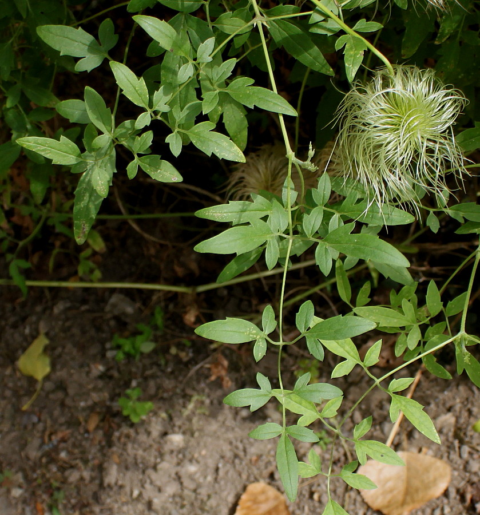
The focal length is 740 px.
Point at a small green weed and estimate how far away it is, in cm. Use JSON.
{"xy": [139, 338], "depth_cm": 45.0}
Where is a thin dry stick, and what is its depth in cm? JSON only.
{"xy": [401, 413], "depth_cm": 41.2}
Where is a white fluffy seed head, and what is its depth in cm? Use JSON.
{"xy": [400, 134], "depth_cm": 29.4}
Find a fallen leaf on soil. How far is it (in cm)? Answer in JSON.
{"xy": [35, 364], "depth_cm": 45.1}
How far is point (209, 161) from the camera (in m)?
0.437
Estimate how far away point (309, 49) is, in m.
0.301
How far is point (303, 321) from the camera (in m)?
0.285
